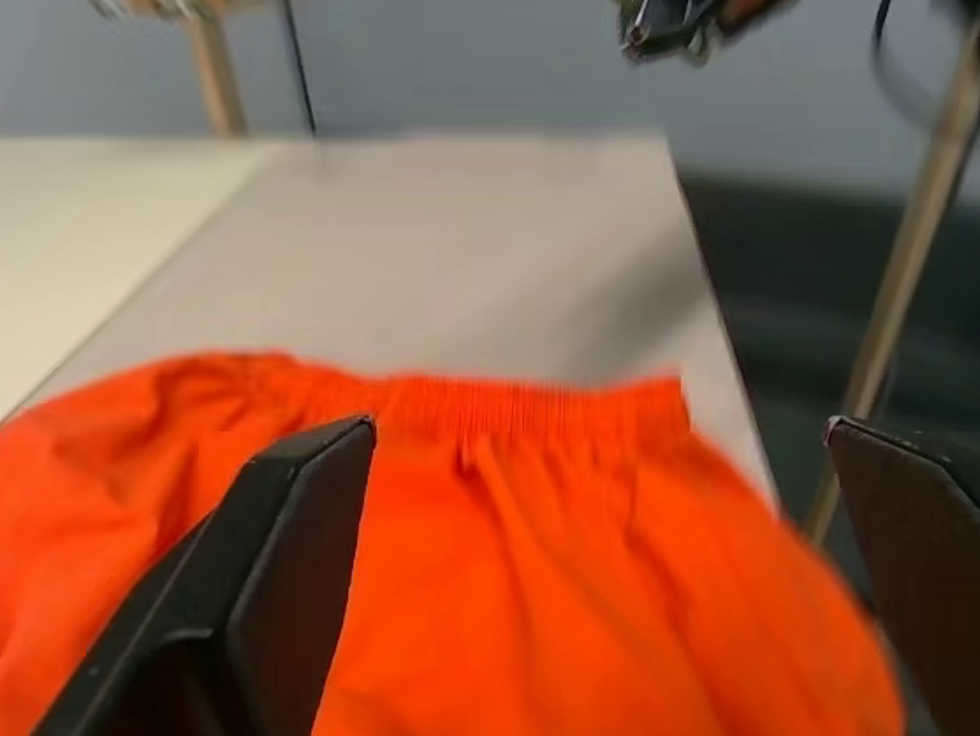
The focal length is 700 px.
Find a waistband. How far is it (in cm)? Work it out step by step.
Location: (644, 411)
Opposite edges: (270, 392), (686, 414)
Size in the image = √((686 - 270)² + (414 - 392)²) = 417 px
Real size ≈ 19.5 cm
Depth = focal length · real size / size in the image = 700 · 19.5 / 417 = 32.7 cm
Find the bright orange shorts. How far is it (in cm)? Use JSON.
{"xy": [585, 613], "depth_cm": 21.3}
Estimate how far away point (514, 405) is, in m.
0.321
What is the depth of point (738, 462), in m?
0.316
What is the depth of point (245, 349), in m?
0.396
